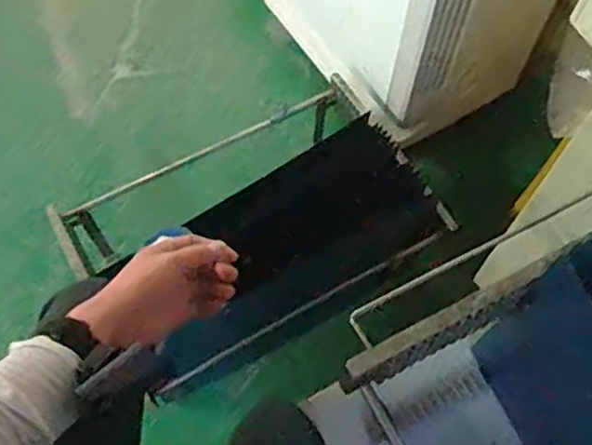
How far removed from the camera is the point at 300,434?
773 millimetres

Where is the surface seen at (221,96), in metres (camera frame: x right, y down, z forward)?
(-0.192, -0.325, 1.730)

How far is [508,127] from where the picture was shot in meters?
1.486

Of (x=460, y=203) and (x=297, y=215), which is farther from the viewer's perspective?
(x=460, y=203)

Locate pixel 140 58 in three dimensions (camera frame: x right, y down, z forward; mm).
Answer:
(-412, -436, 1782)

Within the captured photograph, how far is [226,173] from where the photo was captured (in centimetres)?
144.5

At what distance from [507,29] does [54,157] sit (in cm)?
108.2

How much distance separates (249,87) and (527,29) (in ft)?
2.322

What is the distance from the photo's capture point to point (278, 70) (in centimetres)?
175.3

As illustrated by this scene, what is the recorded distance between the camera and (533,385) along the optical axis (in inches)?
33.73

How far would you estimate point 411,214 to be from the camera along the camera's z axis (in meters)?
1.354

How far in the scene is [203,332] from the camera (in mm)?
1240

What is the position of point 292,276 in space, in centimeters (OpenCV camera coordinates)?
(-0.7, 10.6, 130.6)

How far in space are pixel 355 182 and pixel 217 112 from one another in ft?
1.877

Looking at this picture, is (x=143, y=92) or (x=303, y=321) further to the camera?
(x=143, y=92)

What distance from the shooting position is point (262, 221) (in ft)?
4.132

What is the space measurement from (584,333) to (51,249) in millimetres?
1216

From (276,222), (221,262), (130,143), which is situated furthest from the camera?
(130,143)

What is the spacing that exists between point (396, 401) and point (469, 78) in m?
0.840

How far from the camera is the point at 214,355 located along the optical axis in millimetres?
1230

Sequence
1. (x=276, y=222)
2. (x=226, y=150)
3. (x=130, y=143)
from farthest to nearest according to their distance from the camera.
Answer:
1. (x=130, y=143)
2. (x=226, y=150)
3. (x=276, y=222)

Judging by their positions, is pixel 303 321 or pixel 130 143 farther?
pixel 130 143

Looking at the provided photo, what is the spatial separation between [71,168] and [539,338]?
118.8cm
